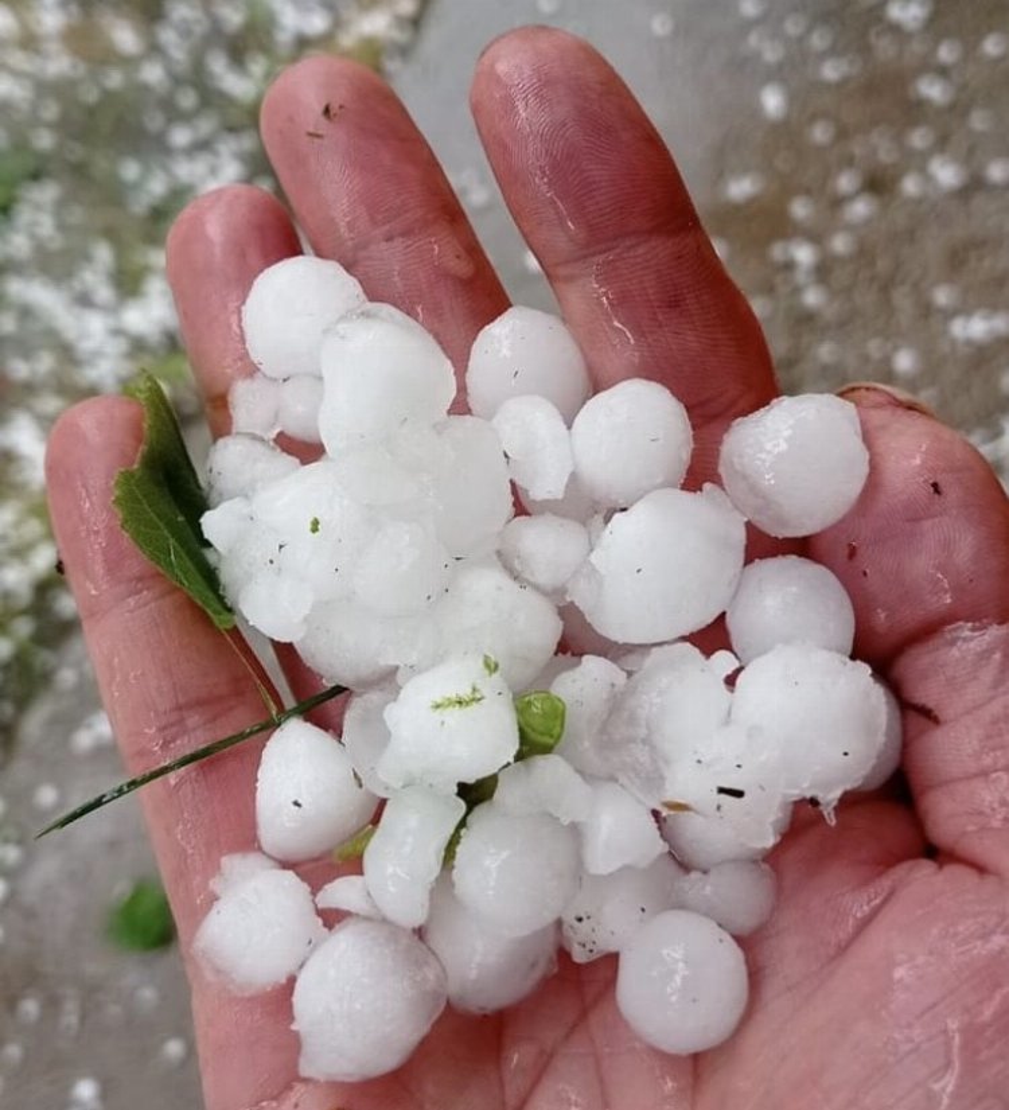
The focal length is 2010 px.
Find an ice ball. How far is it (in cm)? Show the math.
Location: (662, 567)
Edges: (589, 620), (736, 511)
Span in pixels = √((736 - 589)² + (620 - 511)²) = 183 px
True span ≈ 2.2 cm
Depth = focal length · true span / span in pixels = 2010 · 2.2 / 183 = 24.2 cm
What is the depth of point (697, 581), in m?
0.242
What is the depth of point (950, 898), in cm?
22.4
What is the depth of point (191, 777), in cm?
25.3
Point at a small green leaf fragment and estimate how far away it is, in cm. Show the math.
Location: (170, 506)
Edges: (135, 382), (218, 627)
Span in pixels = √((218 - 135)² + (627 - 382)²) = 259 px
True span ≈ 3.2 cm
Depth = focal length · true span / span in pixels = 2010 · 3.2 / 259 = 24.8 cm
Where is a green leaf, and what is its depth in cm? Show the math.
Location: (191, 759)
Edges: (35, 834), (345, 686)
Span in pixels = √((345 - 35)² + (834 - 686)²) = 344 px
True span ≈ 4.2 cm
Depth = focal length · true span / span in pixels = 2010 · 4.2 / 344 = 24.5 cm
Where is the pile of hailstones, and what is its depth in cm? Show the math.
Location: (491, 634)
Edges: (478, 338), (653, 1044)
Span in pixels = √((653 - 478)² + (1044 - 338)²) = 727 px
True span ≈ 8.7 cm
Depth = focal length · true span / span in pixels = 2010 · 8.7 / 727 = 24.1 cm
